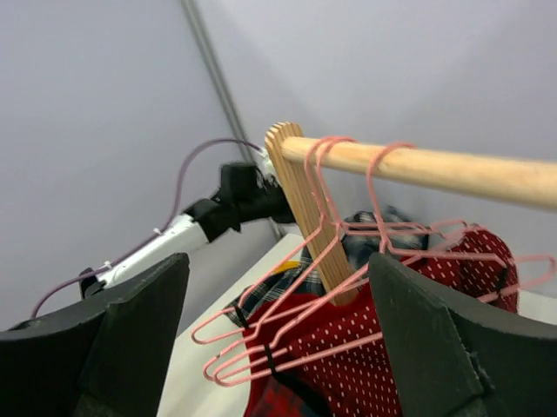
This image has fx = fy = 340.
Is the spot at pixel x=113, y=95 more distant from the camera than 1800 mm? (yes/no)
no
Is the spot at pixel x=243, y=255 located more distant from the camera compared to the spot at pixel x=291, y=186? (yes/no)
yes
checking depth order, the spot at pixel x=203, y=345 or the spot at pixel x=422, y=22 nearer the camera? Answer in a sentence.
In the depth comparison of the spot at pixel x=203, y=345 and the spot at pixel x=422, y=22, the closer one is the spot at pixel x=422, y=22.
Check whether the distance from the camera to the spot at pixel x=465, y=128 is below 1100 mm. (yes/no)
yes
What's the distance to the spot at pixel x=365, y=150 from the camera position? Answer in a sentence.
Along the camera's viewing axis, the spot at pixel x=365, y=150 is 292 mm out.
How far are the spot at pixel x=243, y=255 and the spot at pixel x=465, y=128 from each other? Answer in a sentence.
The spot at pixel x=243, y=255 and the spot at pixel x=465, y=128 sit about 810 mm from each other.
If you stretched a string from the spot at pixel x=365, y=150 straight to the spot at pixel x=203, y=345, how long would it be? Answer in a sentence.
From the spot at pixel x=365, y=150 to the spot at pixel x=203, y=345 it is 819 mm.
